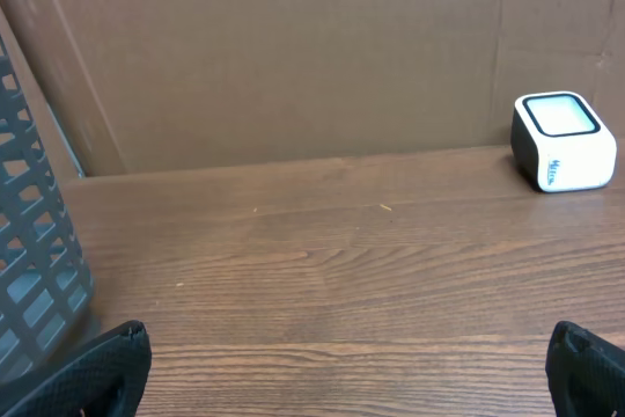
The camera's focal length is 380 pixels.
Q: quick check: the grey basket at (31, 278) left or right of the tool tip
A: Confirmed: left.
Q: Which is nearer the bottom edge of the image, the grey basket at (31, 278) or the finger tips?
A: The finger tips are closer to the bottom edge than the grey basket at (31, 278).
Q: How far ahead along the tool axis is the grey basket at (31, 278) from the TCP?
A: 139mm from the fingertips.
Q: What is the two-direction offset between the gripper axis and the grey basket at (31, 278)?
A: The gripper should go 215mm to the left and 84mm down.
